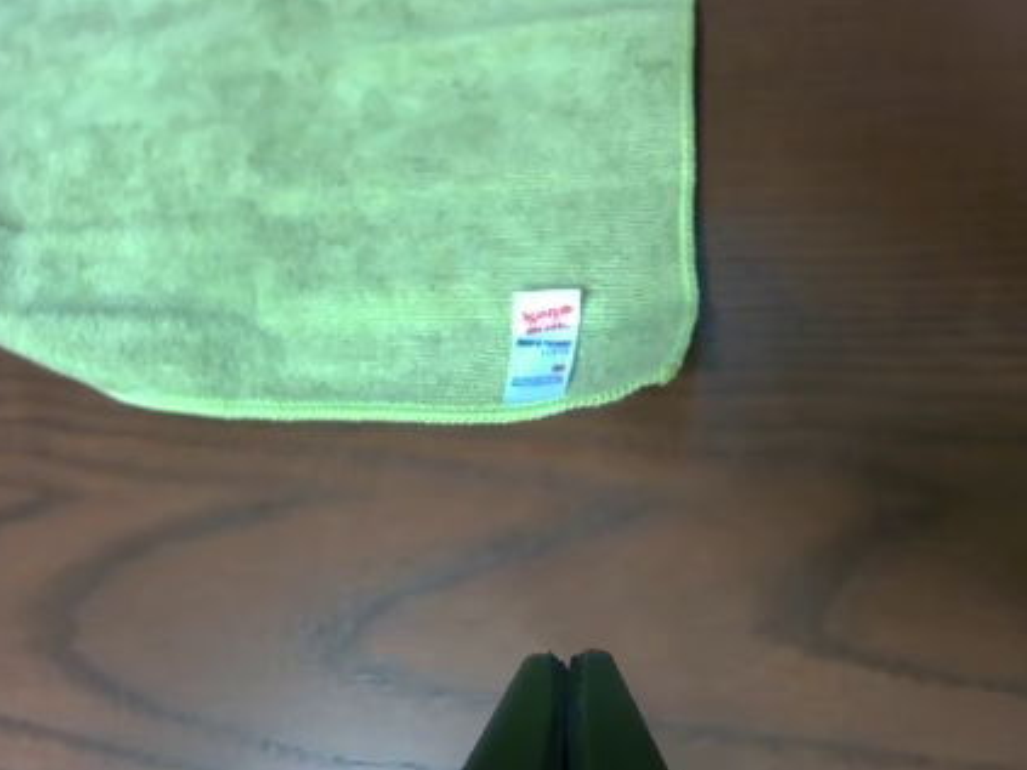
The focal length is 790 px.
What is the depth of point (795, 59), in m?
0.261
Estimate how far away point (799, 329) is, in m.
0.241
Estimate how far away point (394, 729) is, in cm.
23.1
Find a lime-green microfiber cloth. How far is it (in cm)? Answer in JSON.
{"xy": [234, 195], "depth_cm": 27.3}
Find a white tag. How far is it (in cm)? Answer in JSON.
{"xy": [547, 309], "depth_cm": 24.6}
